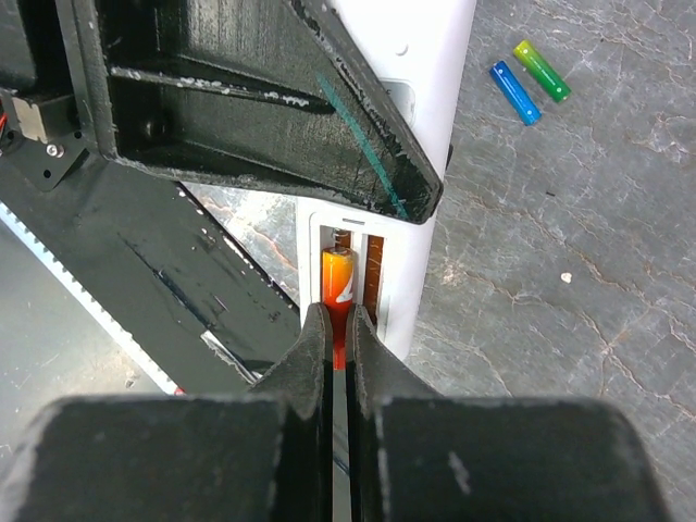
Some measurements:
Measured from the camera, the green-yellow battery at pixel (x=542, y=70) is 254 millimetres away.
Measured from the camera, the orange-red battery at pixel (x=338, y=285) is 139 millimetres away.
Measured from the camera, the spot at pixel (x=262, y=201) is 303 millimetres away.
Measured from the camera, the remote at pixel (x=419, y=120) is 103 millimetres away.
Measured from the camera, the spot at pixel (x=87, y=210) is 323 millimetres away.
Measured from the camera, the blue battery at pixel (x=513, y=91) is 259 millimetres away.
